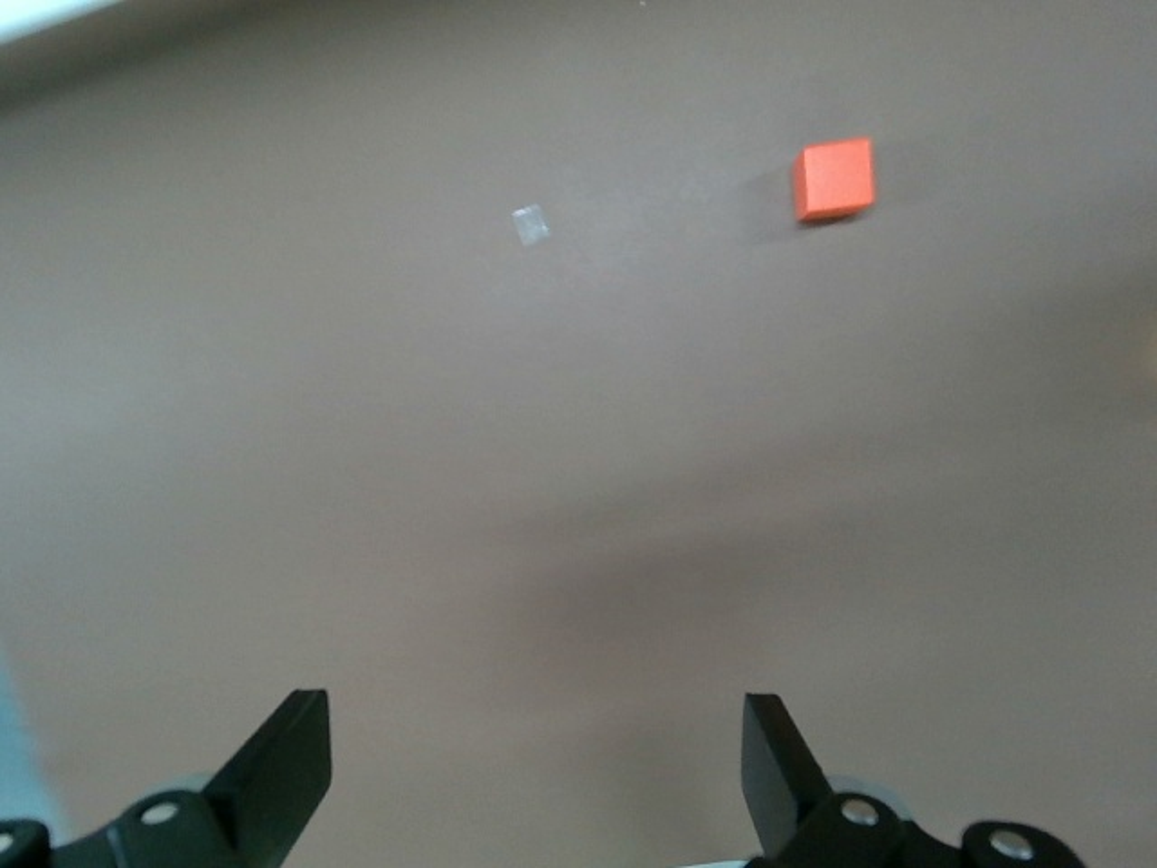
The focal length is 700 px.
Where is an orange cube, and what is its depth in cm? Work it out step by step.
Location: (834, 179)
Edges: (795, 183), (872, 176)
Apparent size = sqrt((872 - 795)**2 + (183 - 176)**2) = 77 px
Real size ~ 5.6 cm
Depth = focal length * real size / apparent size = 700 * 5.6 / 77 = 50.9 cm
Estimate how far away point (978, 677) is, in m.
0.630
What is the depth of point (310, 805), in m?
0.143
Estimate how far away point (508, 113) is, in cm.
58.6
